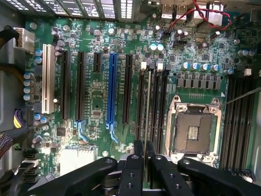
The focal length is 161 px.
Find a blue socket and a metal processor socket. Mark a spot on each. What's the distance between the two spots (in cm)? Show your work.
Blue socket: pixel (112, 90), depth: about 20.7 cm
Metal processor socket: pixel (194, 131), depth: about 22.3 cm
Difference in the image plane: about 12.5 cm
Depth difference = 22.3 - 20.7 = 1.6 cm
Total distance = sqrt(difference in the image plane^2 + depth difference^2) = sqrt(12.5^2 + 1.6^2) = 12.6 cm
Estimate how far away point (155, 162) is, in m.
0.104
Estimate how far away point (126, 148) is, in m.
0.222
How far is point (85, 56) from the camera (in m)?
0.204
